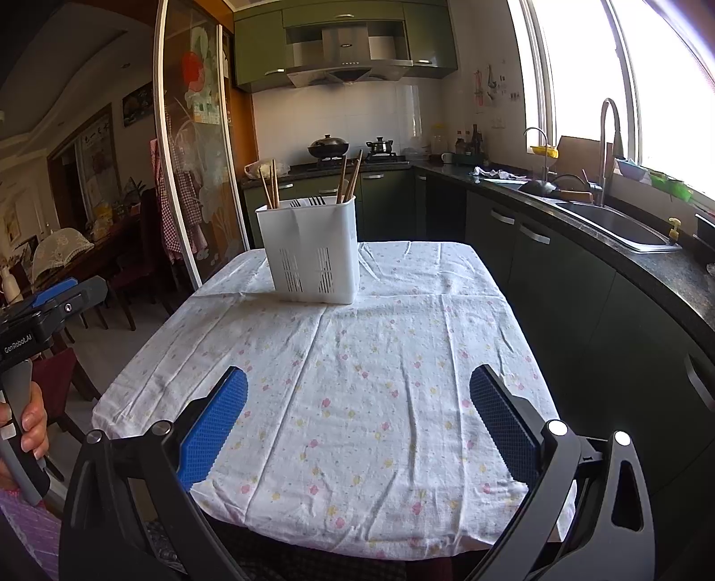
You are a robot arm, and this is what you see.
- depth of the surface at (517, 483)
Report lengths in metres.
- 0.159m
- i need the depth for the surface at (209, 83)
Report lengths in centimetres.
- 117.6cm
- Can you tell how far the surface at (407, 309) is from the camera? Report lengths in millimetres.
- 397mm
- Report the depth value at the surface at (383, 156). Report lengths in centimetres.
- 197.6cm
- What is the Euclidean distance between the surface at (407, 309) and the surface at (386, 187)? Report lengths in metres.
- 1.686m
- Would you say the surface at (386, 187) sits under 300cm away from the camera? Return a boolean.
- True
